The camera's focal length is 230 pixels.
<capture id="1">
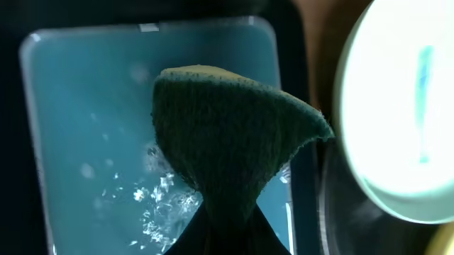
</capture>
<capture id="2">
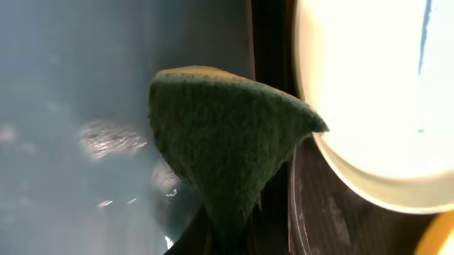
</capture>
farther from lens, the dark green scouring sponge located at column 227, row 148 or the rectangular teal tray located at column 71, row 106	The rectangular teal tray.
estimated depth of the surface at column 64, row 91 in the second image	4.9 inches.
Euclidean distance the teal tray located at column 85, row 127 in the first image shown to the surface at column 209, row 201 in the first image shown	5.2 inches.
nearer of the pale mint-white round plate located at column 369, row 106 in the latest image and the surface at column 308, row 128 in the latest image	The surface at column 308, row 128 in the latest image.
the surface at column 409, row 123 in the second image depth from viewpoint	5.1 inches.
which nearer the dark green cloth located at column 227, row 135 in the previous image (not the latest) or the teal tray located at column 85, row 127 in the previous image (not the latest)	The dark green cloth.
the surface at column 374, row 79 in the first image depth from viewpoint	6.6 inches.
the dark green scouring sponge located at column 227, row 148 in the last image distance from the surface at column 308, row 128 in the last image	1.0 inches.
